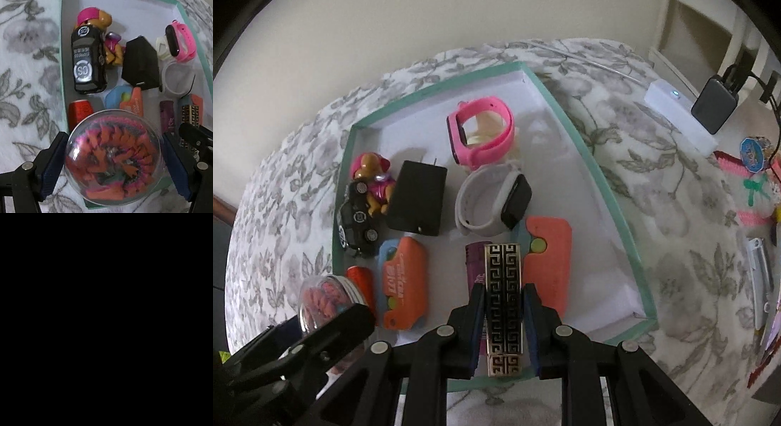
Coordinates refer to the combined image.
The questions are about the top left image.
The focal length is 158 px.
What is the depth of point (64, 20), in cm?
18.4
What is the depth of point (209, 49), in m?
0.306
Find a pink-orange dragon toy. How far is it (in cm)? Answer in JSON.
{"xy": [114, 156], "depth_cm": 9.4}
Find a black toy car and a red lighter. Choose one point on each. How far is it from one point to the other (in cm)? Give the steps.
Black toy car: pixel (87, 61), depth ~ 13.8 cm
Red lighter: pixel (80, 112), depth ~ 14.0 cm
Gap in the image plane ~ 4.7 cm
Depth gap = 14.0 - 13.8 = 0.2 cm
Distance = sqrt(gap in the image plane**2 + depth gap**2) = sqrt(4.7**2 + 0.2**2) = 4.7 cm
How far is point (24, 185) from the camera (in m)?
0.057
